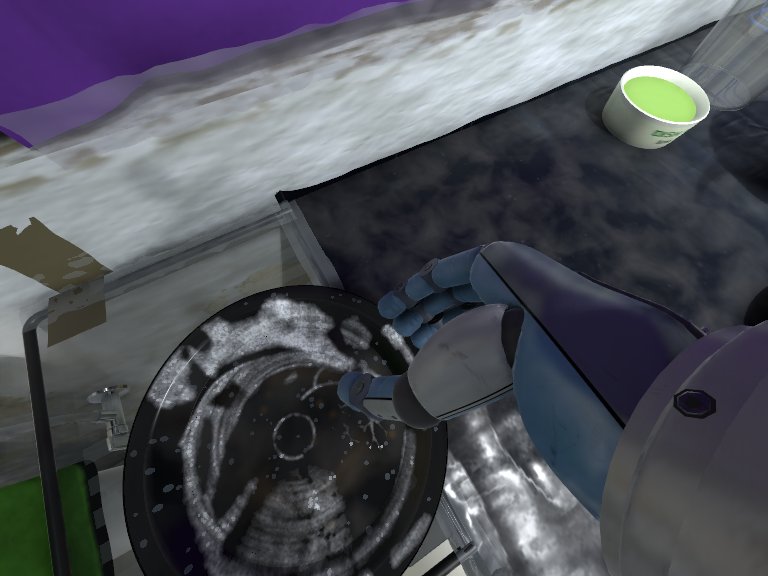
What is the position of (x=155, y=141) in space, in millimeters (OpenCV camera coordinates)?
(-164, -105, 210)

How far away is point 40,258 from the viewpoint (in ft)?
0.779

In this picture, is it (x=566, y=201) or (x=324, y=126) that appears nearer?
(x=324, y=126)

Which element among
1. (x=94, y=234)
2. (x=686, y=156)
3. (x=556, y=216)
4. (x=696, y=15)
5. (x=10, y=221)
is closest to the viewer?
(x=10, y=221)

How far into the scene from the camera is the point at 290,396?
0.804ft

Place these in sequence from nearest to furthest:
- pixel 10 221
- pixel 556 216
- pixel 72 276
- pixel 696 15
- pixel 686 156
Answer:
pixel 10 221
pixel 72 276
pixel 556 216
pixel 686 156
pixel 696 15

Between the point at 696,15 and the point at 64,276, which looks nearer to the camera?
the point at 64,276

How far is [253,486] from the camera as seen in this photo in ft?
0.724

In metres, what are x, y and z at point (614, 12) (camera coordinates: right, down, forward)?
(0.268, -0.320, 0.339)

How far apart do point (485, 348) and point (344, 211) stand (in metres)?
0.274

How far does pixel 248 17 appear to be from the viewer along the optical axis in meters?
0.179

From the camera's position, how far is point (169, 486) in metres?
0.212

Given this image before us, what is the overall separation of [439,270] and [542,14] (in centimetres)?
32.9

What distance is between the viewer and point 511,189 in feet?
1.116

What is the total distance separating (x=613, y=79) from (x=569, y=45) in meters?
0.134

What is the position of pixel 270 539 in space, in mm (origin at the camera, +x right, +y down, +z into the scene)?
(-81, 180, 209)

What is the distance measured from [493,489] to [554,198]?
0.996 feet

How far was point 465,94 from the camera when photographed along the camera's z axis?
12.89 inches

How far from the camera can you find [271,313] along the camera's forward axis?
259mm

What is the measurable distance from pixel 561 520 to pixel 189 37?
0.412 m

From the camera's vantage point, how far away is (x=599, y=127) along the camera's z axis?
38.4 centimetres

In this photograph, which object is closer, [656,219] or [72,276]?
[72,276]

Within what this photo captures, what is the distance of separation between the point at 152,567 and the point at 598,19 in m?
0.644
